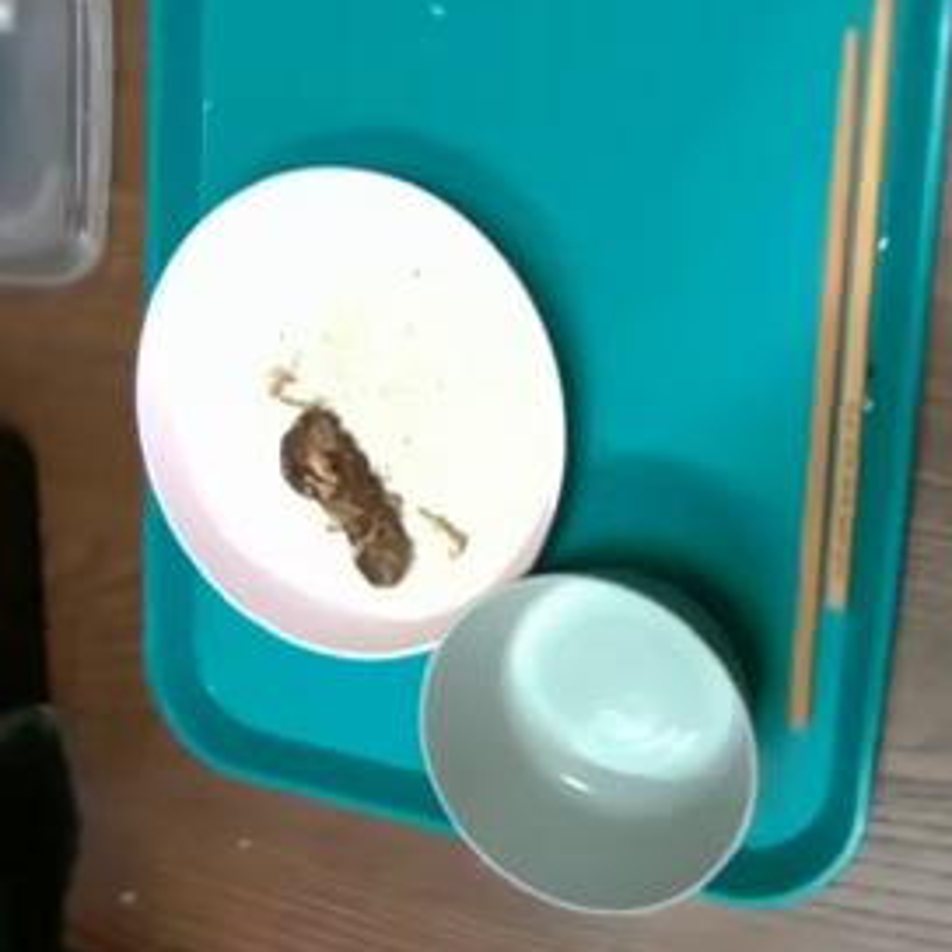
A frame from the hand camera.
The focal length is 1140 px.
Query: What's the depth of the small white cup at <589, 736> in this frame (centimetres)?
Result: Roughly 42.7 centimetres from the viewpoint.
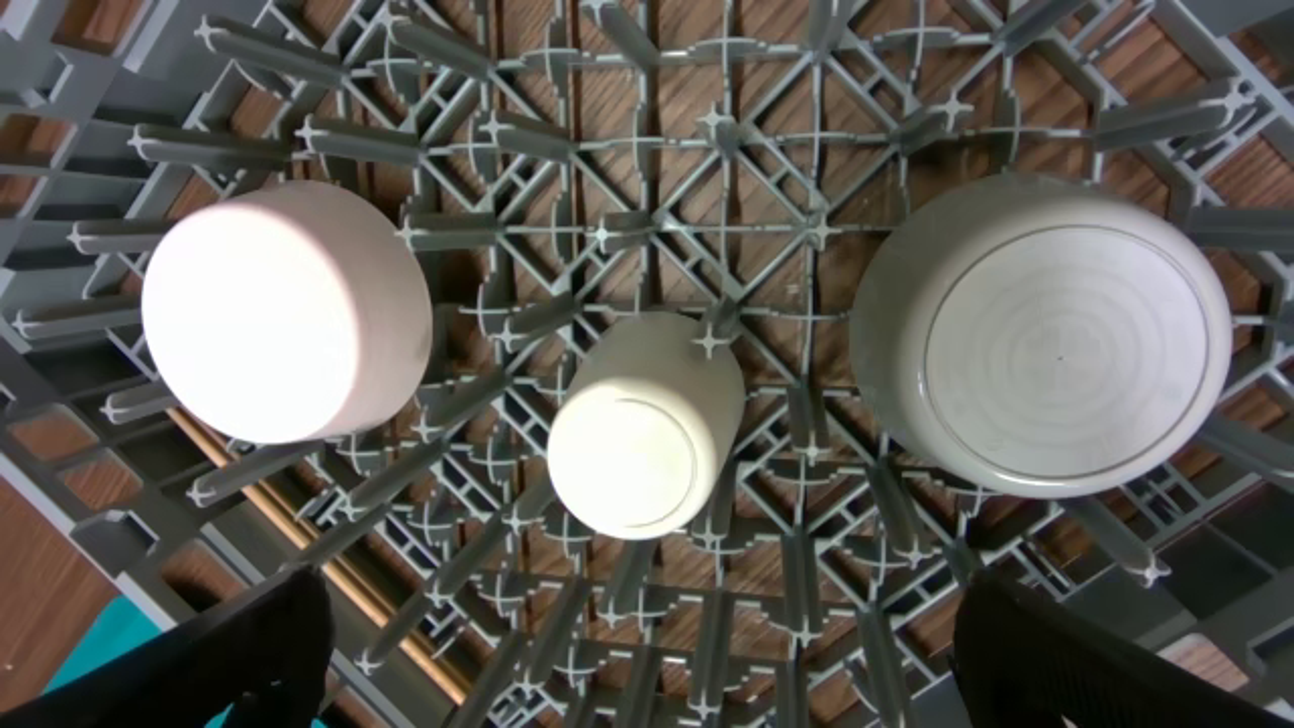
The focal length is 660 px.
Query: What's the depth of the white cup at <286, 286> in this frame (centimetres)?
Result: Roughly 25.3 centimetres from the viewpoint.
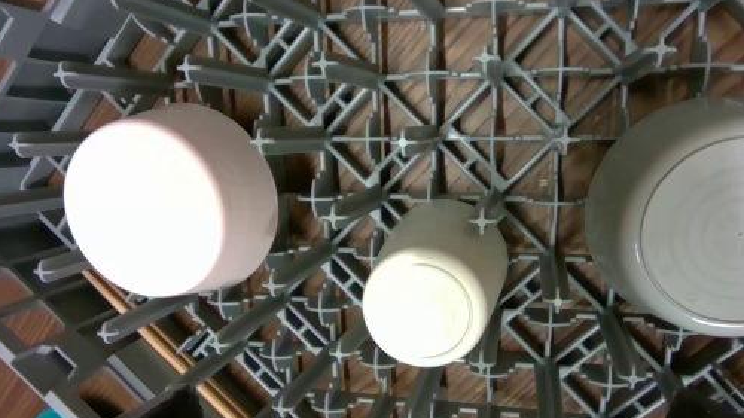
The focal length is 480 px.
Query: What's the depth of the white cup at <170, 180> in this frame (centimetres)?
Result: Roughly 25.3 centimetres from the viewpoint.
